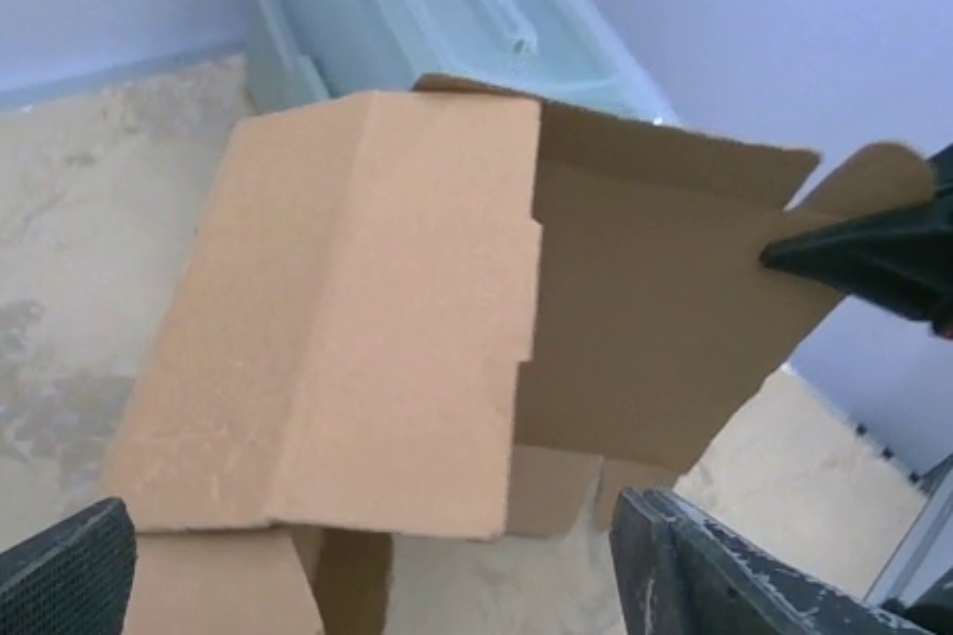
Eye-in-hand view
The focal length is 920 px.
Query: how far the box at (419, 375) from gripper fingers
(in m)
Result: 0.119
